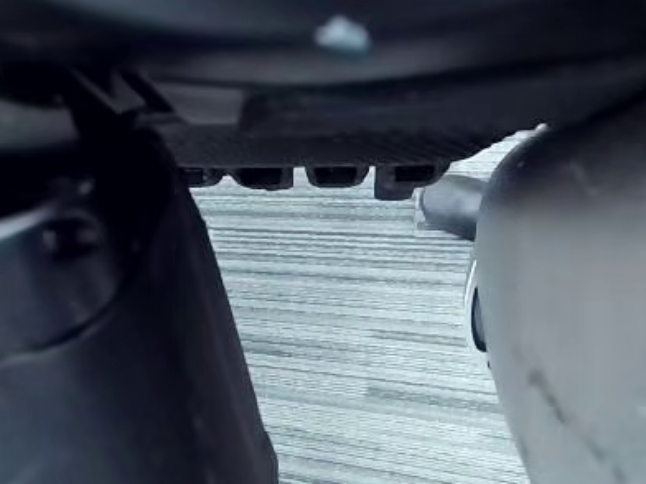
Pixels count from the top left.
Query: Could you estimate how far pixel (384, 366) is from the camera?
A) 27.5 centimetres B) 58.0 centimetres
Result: B) 58.0 centimetres
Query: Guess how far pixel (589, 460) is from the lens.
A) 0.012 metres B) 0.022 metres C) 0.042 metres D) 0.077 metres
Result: D) 0.077 metres
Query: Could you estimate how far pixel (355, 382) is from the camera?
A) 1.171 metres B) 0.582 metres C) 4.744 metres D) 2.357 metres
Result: B) 0.582 metres
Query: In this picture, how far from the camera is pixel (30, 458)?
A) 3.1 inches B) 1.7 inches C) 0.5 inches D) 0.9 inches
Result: B) 1.7 inches
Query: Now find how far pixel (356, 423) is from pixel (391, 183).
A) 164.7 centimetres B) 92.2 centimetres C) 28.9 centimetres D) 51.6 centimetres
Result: D) 51.6 centimetres
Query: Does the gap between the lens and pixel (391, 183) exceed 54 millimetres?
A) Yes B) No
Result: A) Yes
